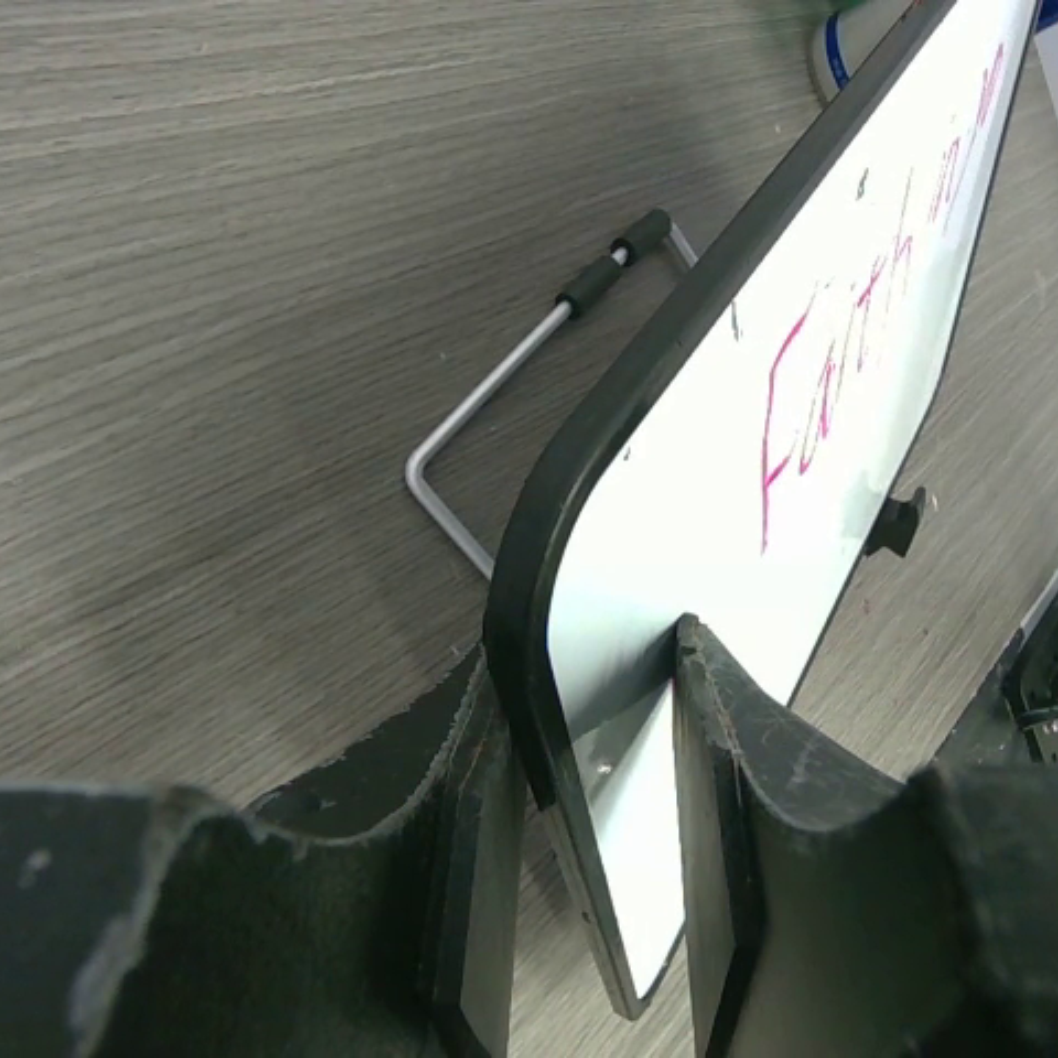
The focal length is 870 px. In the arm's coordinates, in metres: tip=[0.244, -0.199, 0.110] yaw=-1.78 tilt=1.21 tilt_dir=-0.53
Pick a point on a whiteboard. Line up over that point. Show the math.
Whiteboard: at (715, 486)
Spot straight below the gripper: (358, 666)
Offset right in the image ~ 0.002 m
Offset up in the image ~ 0.022 m
Image right, in the arm's axes = (cos(yaw), sin(yaw)) = (cos(-1.78), sin(-1.78)) = (-0.208, -0.978)
Image up, in the arm's axes = (-sin(yaw), cos(yaw)) = (0.978, -0.208)
Move = offset right * image right + offset up * image up = 0.002 * (-0.208, -0.978) + 0.022 * (0.978, -0.208) = (0.021, -0.007) m
Goal = tip + move = (0.244, -0.199) + (0.021, -0.007) = (0.265, -0.206) m
Length of the move = sqrt(0.021**2 + (-0.007)**2) = 0.022 m
Already lined up (within 0.02 m)? 0.022 >= 0.02, so no
